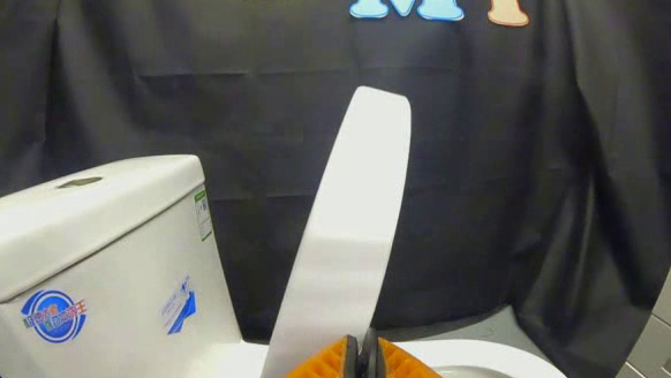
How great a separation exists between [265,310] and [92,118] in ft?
2.603

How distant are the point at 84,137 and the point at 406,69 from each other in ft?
3.035

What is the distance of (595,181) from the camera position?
96.3cm

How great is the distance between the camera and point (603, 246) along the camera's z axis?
931 millimetres

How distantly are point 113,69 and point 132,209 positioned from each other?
889 mm

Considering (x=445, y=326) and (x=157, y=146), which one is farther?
(x=445, y=326)

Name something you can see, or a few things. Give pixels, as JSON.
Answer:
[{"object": "white lid", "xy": [354, 214]}]

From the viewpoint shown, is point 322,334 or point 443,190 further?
point 443,190

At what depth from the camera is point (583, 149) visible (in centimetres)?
99.9

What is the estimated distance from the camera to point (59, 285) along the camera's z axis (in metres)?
0.160

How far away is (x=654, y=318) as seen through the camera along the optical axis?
379 millimetres

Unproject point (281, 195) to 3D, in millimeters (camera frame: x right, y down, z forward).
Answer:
(-143, 19, 994)

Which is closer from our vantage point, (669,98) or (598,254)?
(669,98)

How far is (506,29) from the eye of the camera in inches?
40.98

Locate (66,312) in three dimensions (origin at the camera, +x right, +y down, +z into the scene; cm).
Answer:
(-15.2, 7.8, 16.0)

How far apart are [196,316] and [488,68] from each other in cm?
109.0

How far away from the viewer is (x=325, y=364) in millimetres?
113

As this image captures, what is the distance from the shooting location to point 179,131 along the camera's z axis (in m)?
0.941
